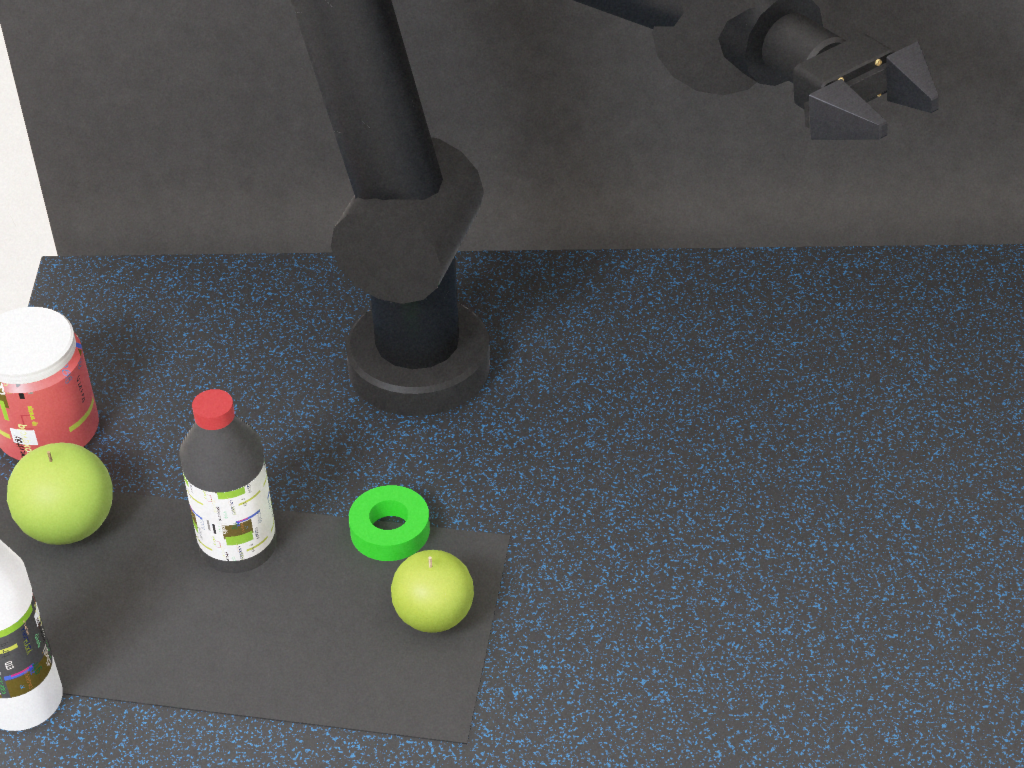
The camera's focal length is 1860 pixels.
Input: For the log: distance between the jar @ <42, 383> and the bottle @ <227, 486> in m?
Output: 0.21
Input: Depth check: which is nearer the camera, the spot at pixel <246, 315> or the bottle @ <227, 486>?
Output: bottle @ <227, 486>
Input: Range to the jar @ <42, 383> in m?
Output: 1.51
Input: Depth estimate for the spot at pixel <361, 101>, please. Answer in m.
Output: 1.41
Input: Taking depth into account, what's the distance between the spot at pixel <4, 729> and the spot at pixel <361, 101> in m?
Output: 0.54
